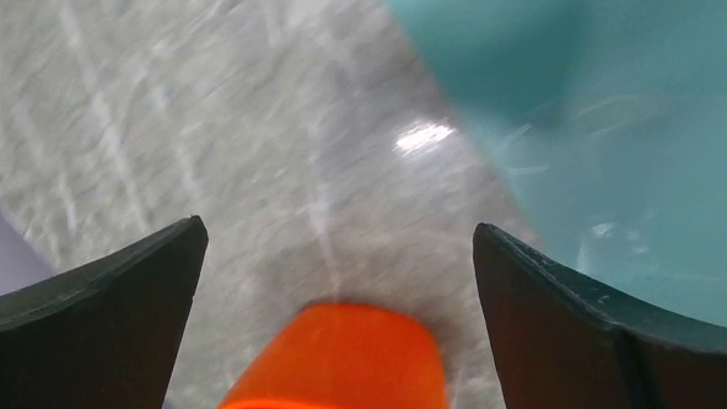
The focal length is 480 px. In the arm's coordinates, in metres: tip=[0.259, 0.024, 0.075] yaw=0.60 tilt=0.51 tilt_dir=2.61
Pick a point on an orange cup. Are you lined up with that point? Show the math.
Orange cup: pixel (345, 391)
Where the gripper would land: (380, 155)
Offset right in the picture ≈ 0.001 m
Offset up in the picture ≈ -0.076 m
Picture right, in the arm's axes = (cos(yaw), sin(yaw)) = (cos(0.60), sin(0.60)) = (0.825, 0.565)
Picture up, in the arm's axes = (-sin(yaw), cos(yaw)) = (-0.565, 0.825)
Move = offset right × picture right + offset up × picture up = 0.001 × (0.825, 0.565) + (-0.076) × (-0.565, 0.825) = (0.044, -0.062) m
Target = tip + move = (0.259, 0.024) + (0.044, -0.062) = (0.303, -0.038) m
Distance to move = √(0.044² + (-0.062)²) = 0.076 m
Lined up (within 0.02 m)? 0.076 ≥ 0.02, so no
